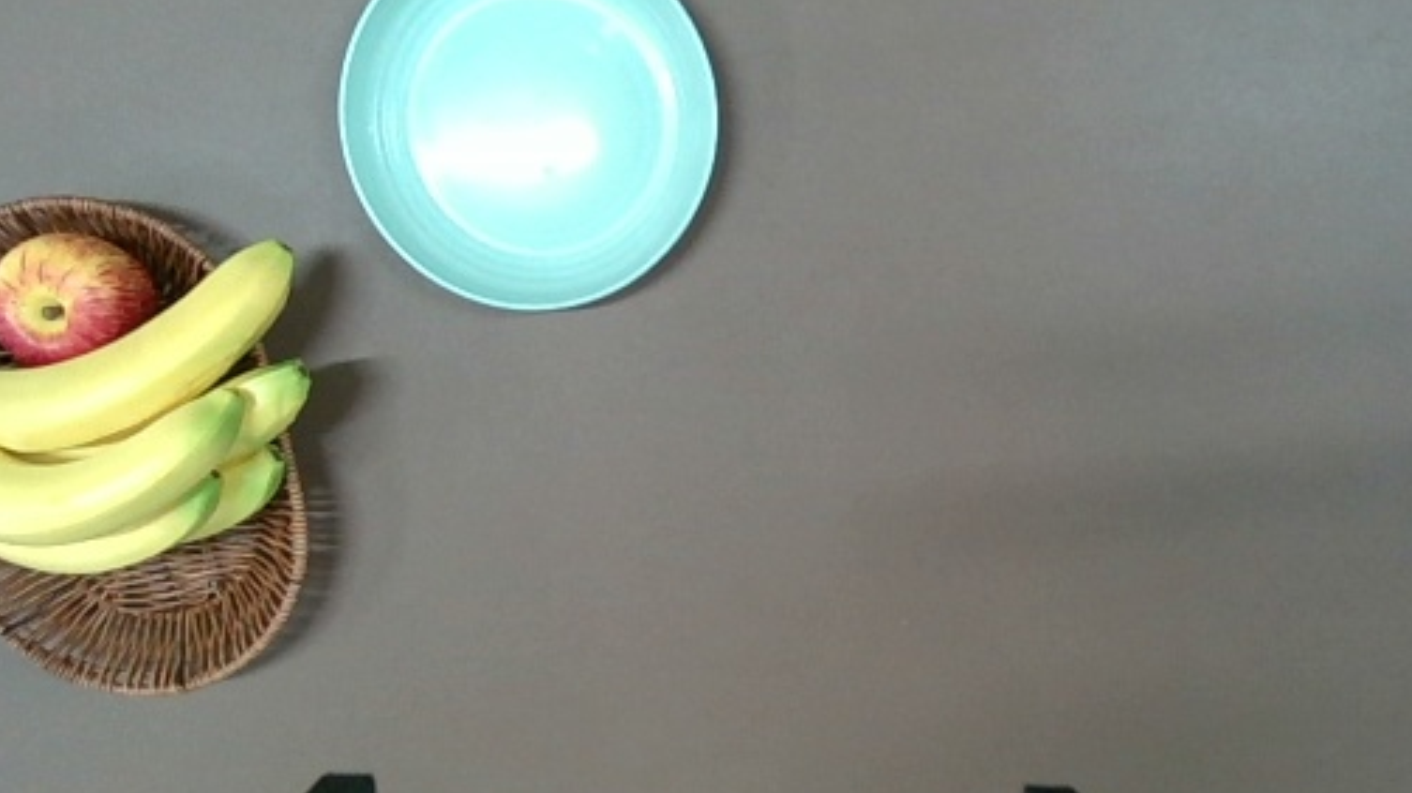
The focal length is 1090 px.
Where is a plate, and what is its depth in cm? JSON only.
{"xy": [524, 71], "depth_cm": 58.1}
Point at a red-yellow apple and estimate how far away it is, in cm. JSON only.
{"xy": [63, 293], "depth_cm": 53.6}
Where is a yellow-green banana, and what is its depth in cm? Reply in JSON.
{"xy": [119, 386], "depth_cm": 52.5}
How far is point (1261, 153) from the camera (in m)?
0.59
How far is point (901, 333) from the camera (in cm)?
61.2
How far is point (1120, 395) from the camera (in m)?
0.62
